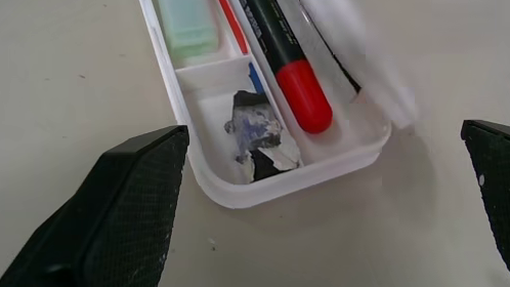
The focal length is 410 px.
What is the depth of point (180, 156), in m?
0.098
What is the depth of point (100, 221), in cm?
6.0
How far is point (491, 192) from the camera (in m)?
0.090
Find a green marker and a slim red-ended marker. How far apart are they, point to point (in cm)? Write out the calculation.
Green marker: pixel (189, 27), depth ≈ 20.8 cm
Slim red-ended marker: pixel (298, 83), depth ≈ 19.6 cm
Difference across the image ≈ 6.3 cm
Depth difference = 20.8 - 19.6 = 1.2 cm
Straight-line distance = sqrt(difference across the image^2 + depth difference^2) = sqrt(6.3^2 + 1.2^2) = 6.4 cm
